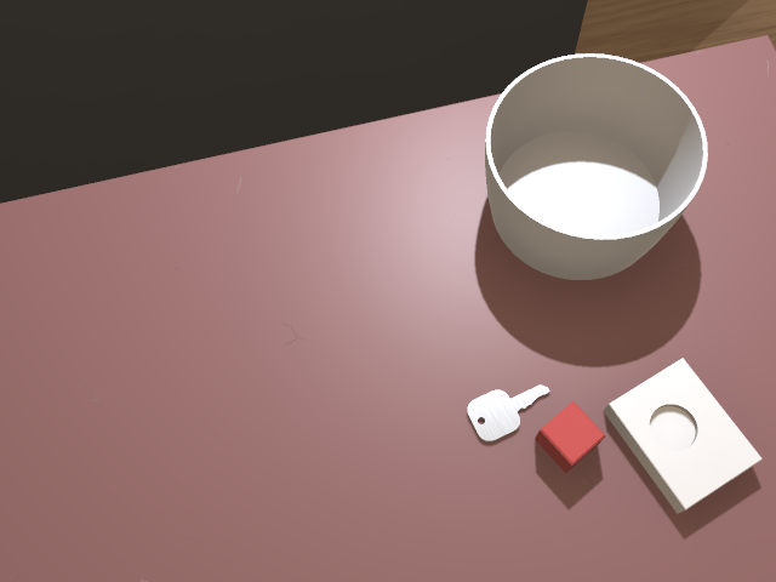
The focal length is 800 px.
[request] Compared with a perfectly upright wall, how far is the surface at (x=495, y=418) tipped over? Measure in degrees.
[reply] 90 degrees
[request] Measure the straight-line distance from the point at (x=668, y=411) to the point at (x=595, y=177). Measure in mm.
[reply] 150 mm
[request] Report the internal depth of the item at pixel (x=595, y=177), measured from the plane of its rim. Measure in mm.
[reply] 64 mm
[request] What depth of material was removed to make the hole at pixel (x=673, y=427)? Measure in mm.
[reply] 4 mm
